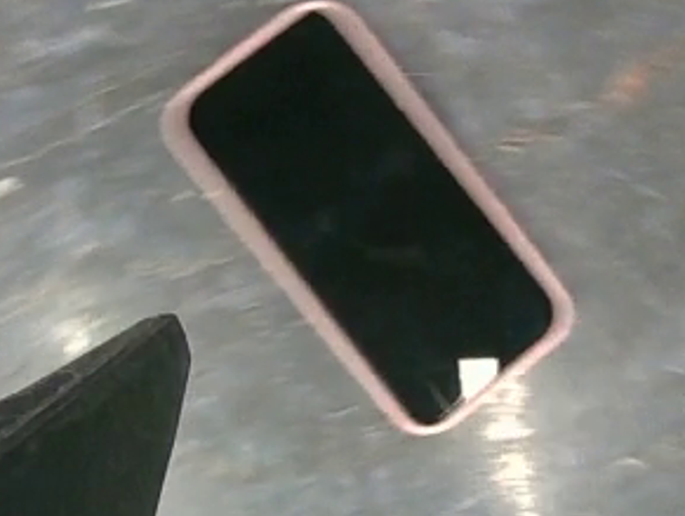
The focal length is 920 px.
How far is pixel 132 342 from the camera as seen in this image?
5.32 inches

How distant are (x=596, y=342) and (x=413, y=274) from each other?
0.242 feet

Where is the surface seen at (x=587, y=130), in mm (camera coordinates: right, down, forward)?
(91, -47, 334)

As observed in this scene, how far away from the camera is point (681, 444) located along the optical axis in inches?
13.30

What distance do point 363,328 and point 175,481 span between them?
88 mm

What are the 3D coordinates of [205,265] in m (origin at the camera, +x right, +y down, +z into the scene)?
(-0.048, 0.002, 0.342)

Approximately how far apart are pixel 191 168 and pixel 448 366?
117 mm

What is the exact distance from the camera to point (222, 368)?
34.4 centimetres

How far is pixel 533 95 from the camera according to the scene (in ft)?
1.095

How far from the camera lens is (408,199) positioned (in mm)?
332

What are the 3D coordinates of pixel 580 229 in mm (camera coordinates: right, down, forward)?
(89, -11, 335)

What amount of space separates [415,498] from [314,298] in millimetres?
83

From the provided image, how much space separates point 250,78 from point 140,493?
0.719 ft

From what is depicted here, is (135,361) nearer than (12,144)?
Yes

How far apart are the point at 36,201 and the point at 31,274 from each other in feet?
0.086

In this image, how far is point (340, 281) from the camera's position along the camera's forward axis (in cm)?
33.4

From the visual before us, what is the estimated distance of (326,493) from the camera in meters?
0.345

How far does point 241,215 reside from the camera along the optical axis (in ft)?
1.112

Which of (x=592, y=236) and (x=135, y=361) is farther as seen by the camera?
(x=592, y=236)

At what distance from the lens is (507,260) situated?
0.330 meters
